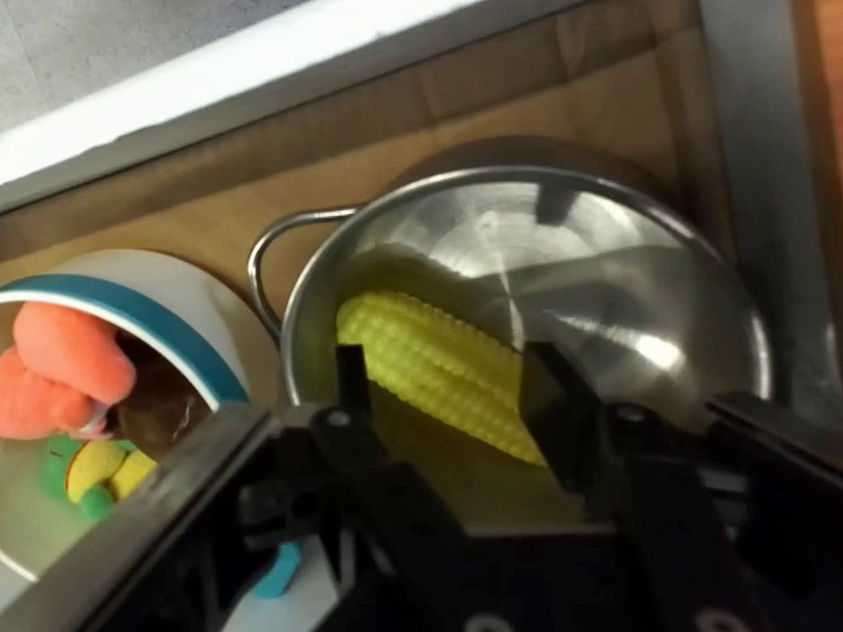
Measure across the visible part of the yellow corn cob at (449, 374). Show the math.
True size ≈ 3.1 cm
Edge pixels: (428, 415), (474, 326)
Size in pixels = sqrt((474 - 428)^2 + (415 - 326)^2) = 100 px
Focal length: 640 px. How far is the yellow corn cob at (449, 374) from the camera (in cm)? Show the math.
Distance = focal length * true size / size in pixels = 640 * 3.1 / 100 = 19.8 cm
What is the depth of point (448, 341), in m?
0.20
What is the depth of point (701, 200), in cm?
17.9
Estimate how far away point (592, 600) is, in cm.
7.8
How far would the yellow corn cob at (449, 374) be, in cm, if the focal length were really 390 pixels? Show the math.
Distance = focal length * true size / size in pixels = 390 * 3.1 / 100 = 12.1 cm
